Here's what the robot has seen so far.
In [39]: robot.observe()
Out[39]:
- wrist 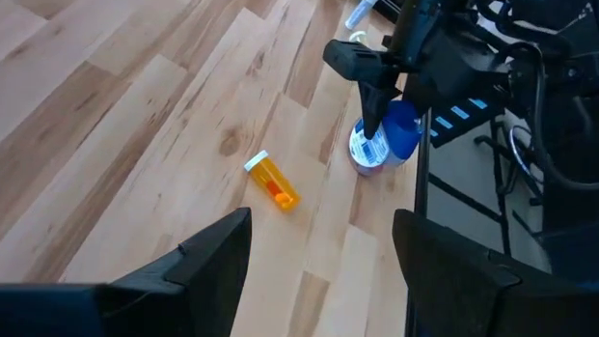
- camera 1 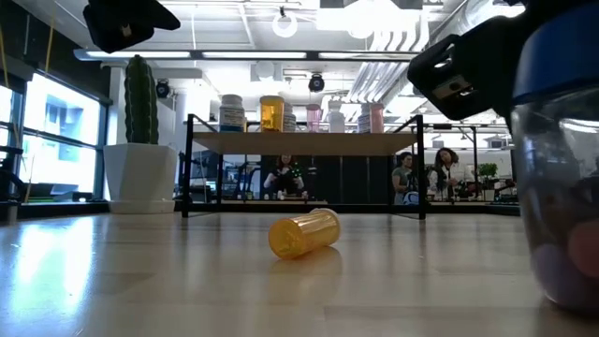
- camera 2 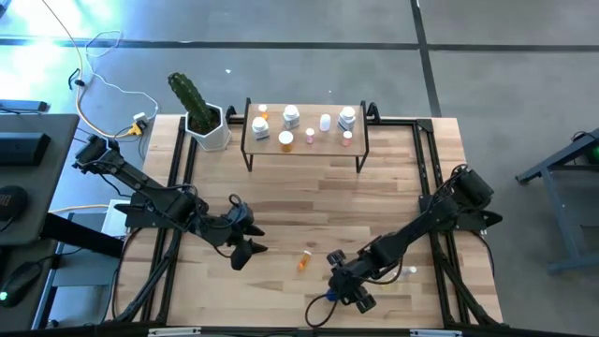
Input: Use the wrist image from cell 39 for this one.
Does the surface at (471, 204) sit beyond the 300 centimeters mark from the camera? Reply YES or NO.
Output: NO
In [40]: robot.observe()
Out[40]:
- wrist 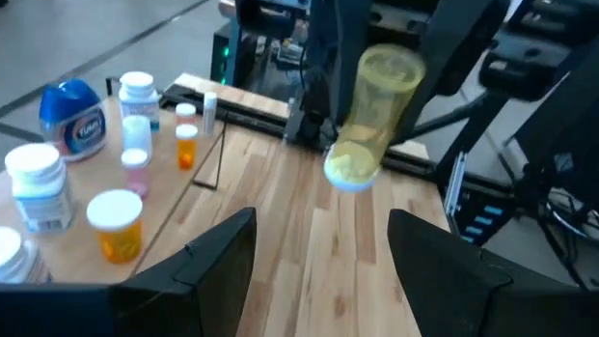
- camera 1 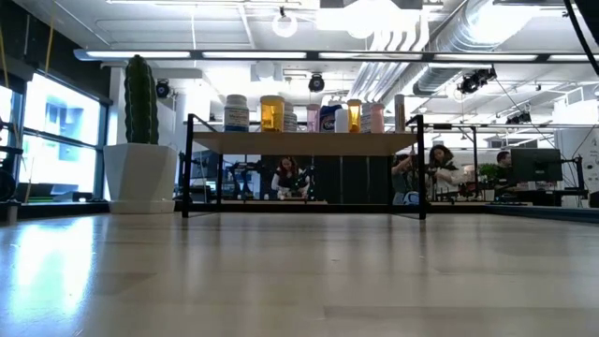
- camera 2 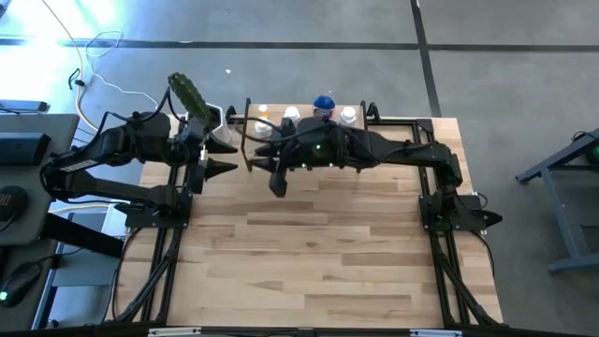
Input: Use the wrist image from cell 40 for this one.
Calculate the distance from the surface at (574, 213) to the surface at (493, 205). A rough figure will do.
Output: It's about 215 centimeters.
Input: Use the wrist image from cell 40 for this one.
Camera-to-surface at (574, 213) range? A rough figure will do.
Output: Approximately 232 centimeters.
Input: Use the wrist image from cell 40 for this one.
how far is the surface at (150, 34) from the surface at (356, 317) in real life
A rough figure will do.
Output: Best guess: 330 centimeters.
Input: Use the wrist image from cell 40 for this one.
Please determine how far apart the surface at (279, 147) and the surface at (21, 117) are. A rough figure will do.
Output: Somewhere around 189 centimeters.
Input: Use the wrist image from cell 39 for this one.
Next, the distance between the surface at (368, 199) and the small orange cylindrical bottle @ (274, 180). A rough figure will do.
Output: About 13 centimeters apart.
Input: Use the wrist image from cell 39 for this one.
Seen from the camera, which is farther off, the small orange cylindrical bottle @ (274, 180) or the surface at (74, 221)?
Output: My answer is the small orange cylindrical bottle @ (274, 180).
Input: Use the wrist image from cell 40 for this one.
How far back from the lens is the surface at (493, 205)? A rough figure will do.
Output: Around 84 centimeters.
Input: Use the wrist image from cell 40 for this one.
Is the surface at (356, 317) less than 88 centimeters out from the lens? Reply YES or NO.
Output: YES
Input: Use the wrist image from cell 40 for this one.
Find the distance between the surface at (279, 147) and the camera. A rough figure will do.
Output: Looks like 79 centimeters.
